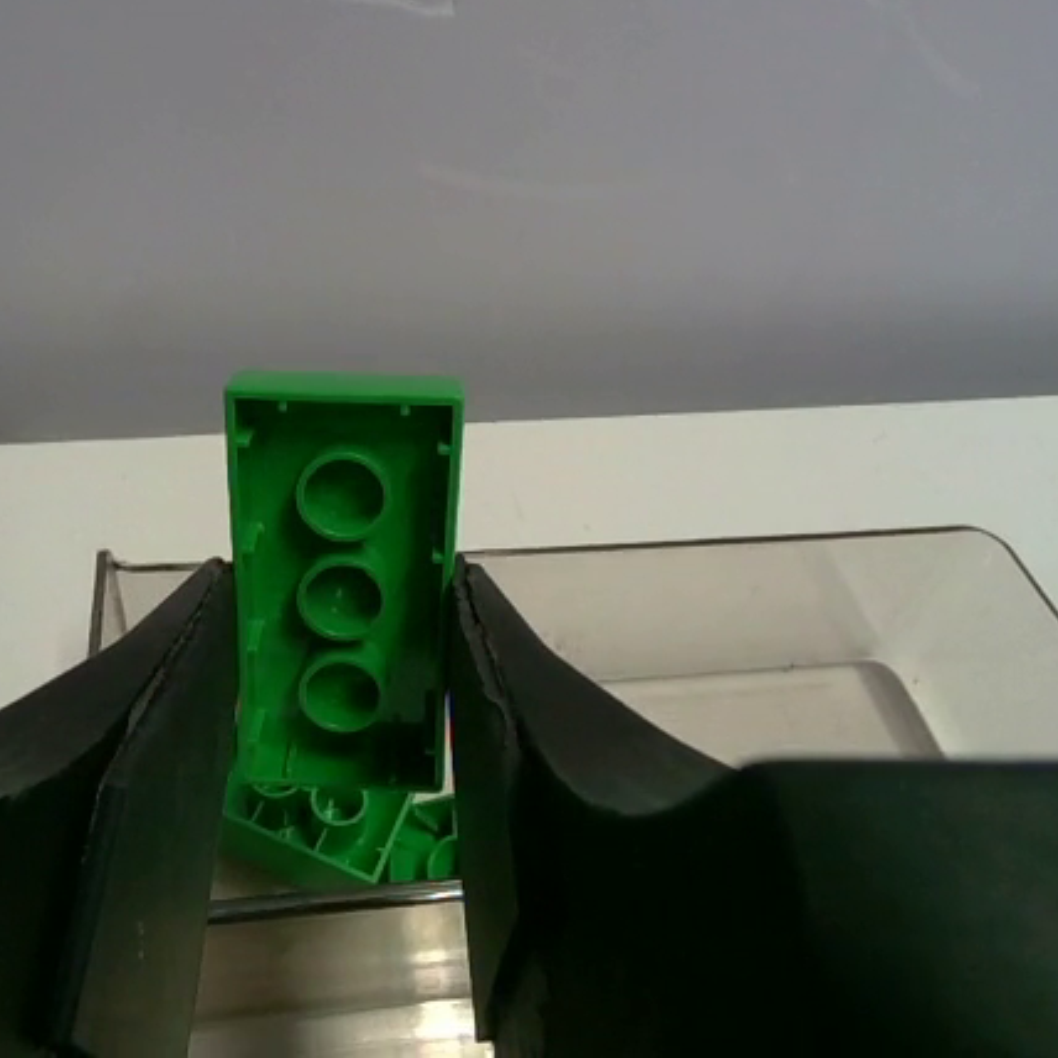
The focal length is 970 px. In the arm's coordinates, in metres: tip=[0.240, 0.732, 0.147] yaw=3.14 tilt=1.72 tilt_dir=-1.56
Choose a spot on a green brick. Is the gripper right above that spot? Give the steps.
Green brick: pixel (342, 574)
Going straight down, the gripper lands at: (345, 587)
Offset right in the image ≈ -0.001 m
Offset up in the image ≈ -0.007 m
Image right, in the arm's axes = (cos(yaw), sin(yaw)) = (cos(3.14), sin(3.14)) = (-1.000, 0.002)
Image up, in the arm's axes = (-sin(yaw), cos(yaw)) = (-0.002, -1.000)
Move = offset right × image right + offset up × image up = -0.001 × (-1.000, 0.002) + (-0.007) × (-0.002, -1.000) = (0.001, 0.007) m
Target = tip + move = (0.240, 0.732) + (0.001, 0.007) = (0.241, 0.739) m
Length of the move = √(0.001² + 0.007²) = 0.007 m
Lined up (within 0.02 m)? 0.007 < 0.02, so yes
